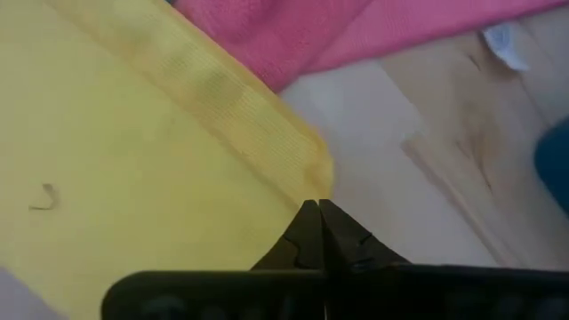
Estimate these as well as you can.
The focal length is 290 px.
What is the depth value of pixel (104, 86), in centimetres? A rough figure will do. Write numbers in words.
sixteen centimetres
I need the actual distance from pixel (156, 170) to pixel (116, 56), not the on-screen one. Give it in centimetres. A rough figure will do. Write numbers in words.
seven centimetres
Distance from camera to pixel (116, 56): does it exceed 10 centimetres? (yes/no)
yes
what depth is pixel (332, 68) at
Give it in centimetres. A rough figure will do. Write numbers in words.
sixteen centimetres
